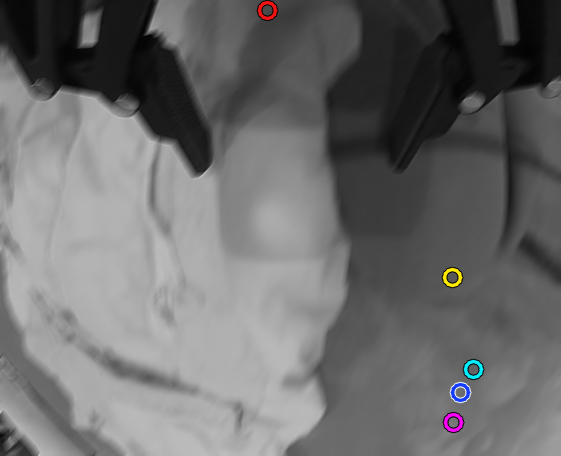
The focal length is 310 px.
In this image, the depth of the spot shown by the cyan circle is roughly 7.3 inches.
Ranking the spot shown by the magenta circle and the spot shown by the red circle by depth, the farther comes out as the spot shown by the magenta circle.
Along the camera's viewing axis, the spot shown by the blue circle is 7.6 inches out.
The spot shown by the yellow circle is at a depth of 6.4 inches.
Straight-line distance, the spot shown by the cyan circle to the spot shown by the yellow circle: 3.5 inches.
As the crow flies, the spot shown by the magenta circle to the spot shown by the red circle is 12.7 inches.
